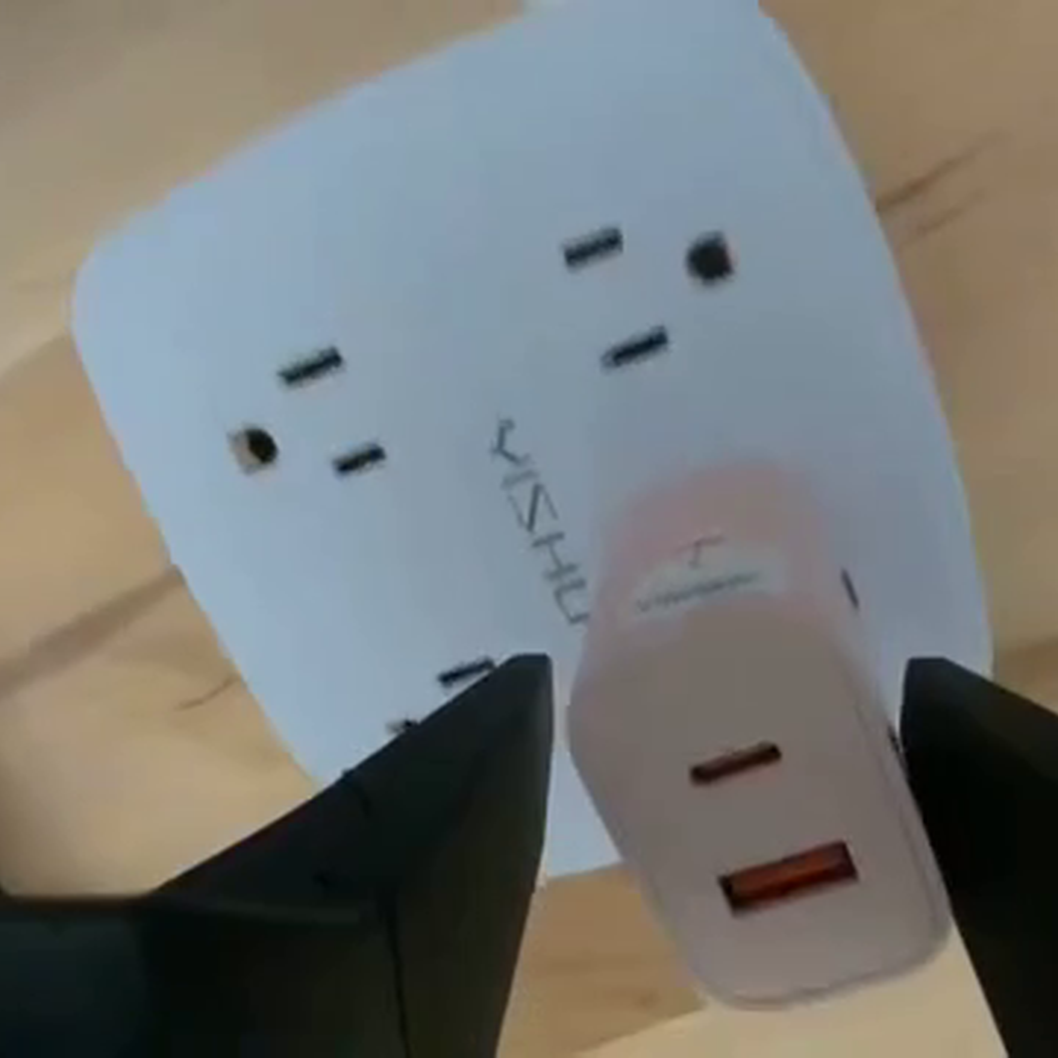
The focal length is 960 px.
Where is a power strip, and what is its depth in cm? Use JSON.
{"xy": [436, 383], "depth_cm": 11.9}
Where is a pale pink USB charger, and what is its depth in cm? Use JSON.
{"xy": [727, 733], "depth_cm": 8.4}
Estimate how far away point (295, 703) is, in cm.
13.5
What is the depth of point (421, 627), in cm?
12.9
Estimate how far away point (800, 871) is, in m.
0.089
